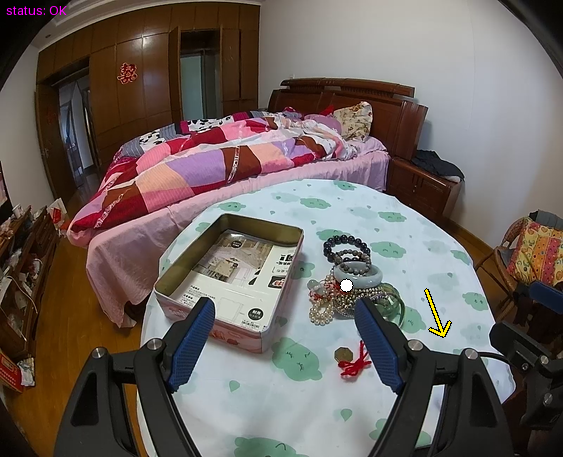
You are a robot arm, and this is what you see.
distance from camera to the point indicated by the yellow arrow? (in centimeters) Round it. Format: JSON {"answer_cm": 22}
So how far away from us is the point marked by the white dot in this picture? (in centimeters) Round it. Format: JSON {"answer_cm": 28}
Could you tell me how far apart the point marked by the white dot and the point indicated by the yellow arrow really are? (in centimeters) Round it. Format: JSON {"answer_cm": 16}
